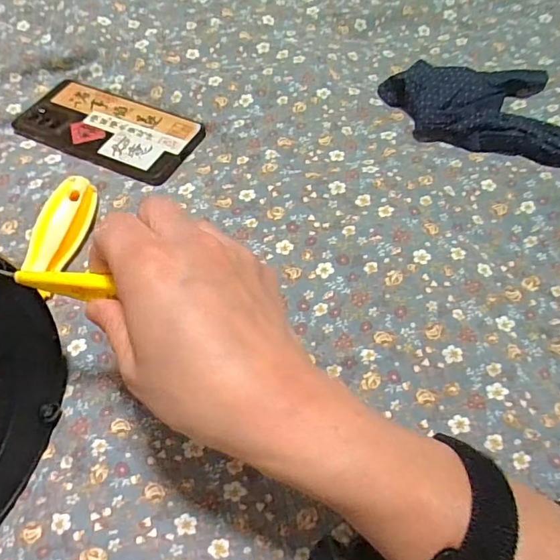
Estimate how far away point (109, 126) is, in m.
0.410
